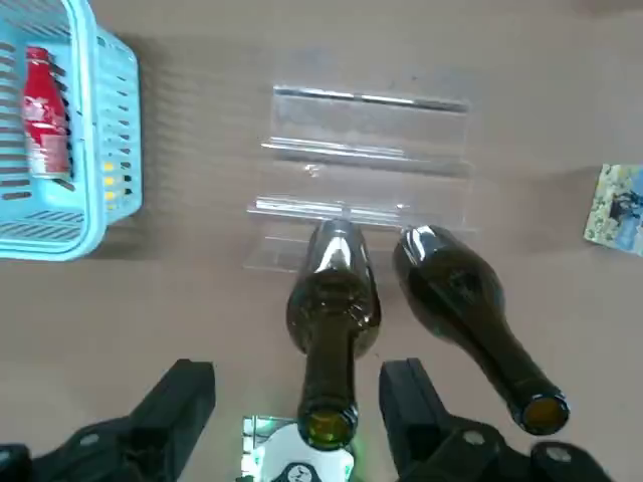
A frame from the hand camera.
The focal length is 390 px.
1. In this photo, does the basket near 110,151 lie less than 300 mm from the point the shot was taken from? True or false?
false
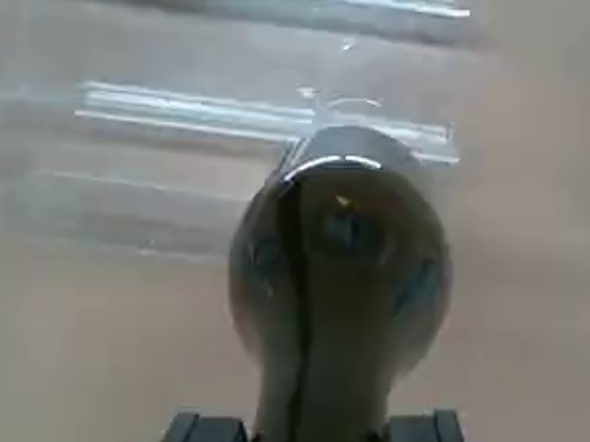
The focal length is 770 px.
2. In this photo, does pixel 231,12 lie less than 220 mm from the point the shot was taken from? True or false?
false
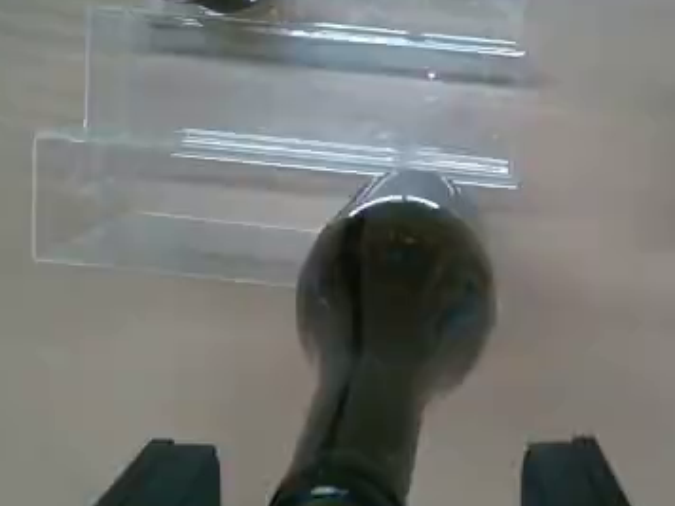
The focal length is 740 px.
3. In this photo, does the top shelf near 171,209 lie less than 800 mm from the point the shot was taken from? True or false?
true
